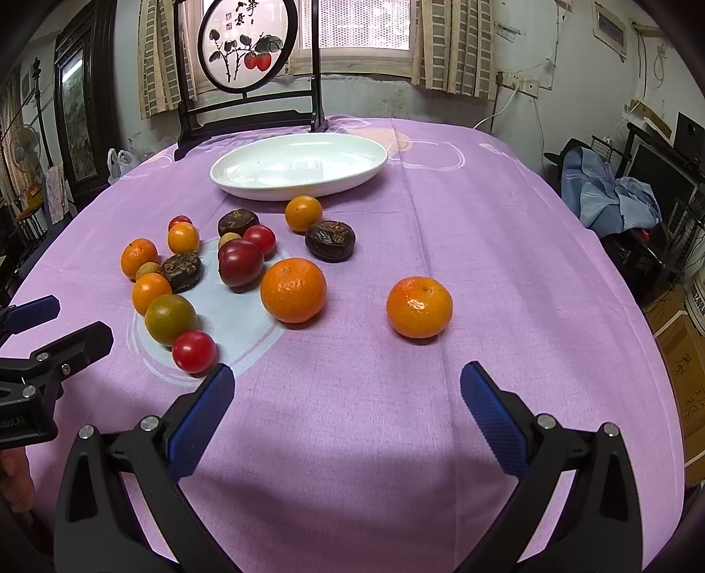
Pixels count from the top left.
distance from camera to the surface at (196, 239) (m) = 0.234
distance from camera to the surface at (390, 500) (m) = 0.104
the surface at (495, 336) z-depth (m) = 0.172
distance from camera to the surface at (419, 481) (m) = 0.110
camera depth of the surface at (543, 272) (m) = 0.218
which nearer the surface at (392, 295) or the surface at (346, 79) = surface at (392, 295)
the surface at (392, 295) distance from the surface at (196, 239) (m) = 0.196
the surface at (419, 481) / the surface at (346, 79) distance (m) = 1.252
